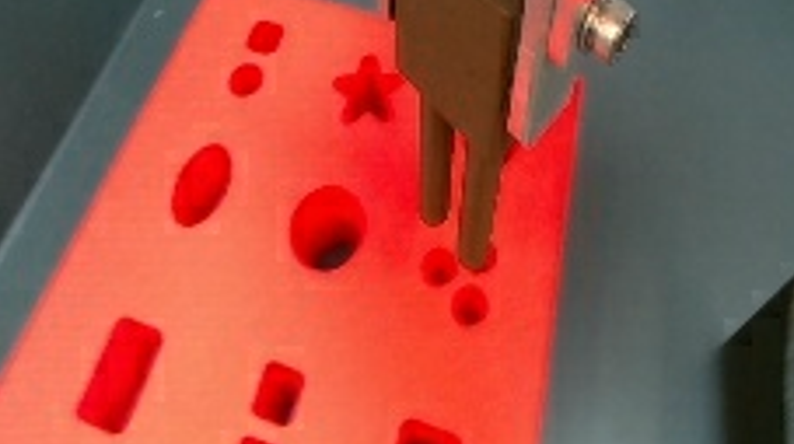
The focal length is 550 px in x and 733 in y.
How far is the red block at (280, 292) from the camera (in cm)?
25.7
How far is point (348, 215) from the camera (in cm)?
28.8
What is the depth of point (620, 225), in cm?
32.6
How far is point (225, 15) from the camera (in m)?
0.325
